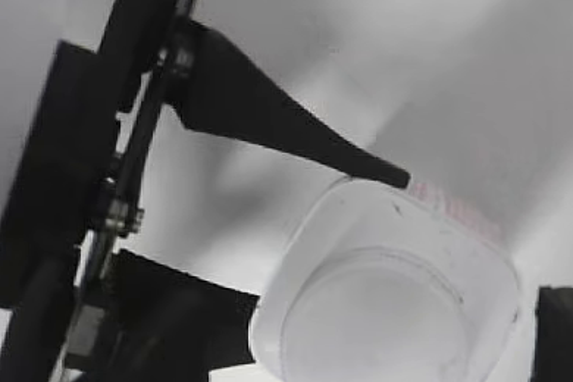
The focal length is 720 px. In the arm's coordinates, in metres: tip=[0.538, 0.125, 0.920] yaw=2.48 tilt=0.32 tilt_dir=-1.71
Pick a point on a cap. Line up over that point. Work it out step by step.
Cap: at (373, 343)
Spot straight below the gripper: (392, 297)
Error right in the image ≈ -0.004 m
Error up in the image ≈ -0.009 m
Image right, in the arm's axes = (cos(yaw), sin(yaw)) = (cos(2.48), sin(2.48)) = (-0.789, 0.614)
Image up, in the arm's axes = (-sin(yaw), cos(yaw)) = (-0.614, -0.789)
Move = error right * image right + error up * image up = -0.004 * (-0.789, 0.614) + (-0.009) * (-0.614, -0.789) = (0.009, 0.005) m
Goal = tip + move = (0.538, 0.125) + (0.009, 0.005) = (0.547, 0.130) m
Length of the move = sqrt(0.009^2 + 0.005^2) = 0.010 m
Already lined up (within 0.02 m)? 0.010 < 0.02, so yes
